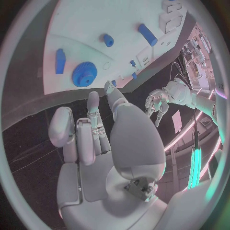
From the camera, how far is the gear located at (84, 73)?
about 11.5 centimetres
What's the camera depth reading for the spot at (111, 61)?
about 15.2 centimetres
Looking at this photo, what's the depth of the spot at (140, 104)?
about 92.9 centimetres
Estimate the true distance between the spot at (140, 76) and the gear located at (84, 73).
about 40.5 centimetres
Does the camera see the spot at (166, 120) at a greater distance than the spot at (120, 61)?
yes
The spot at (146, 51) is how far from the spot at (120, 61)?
about 9.8 centimetres
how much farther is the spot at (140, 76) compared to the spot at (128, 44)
about 28.0 centimetres
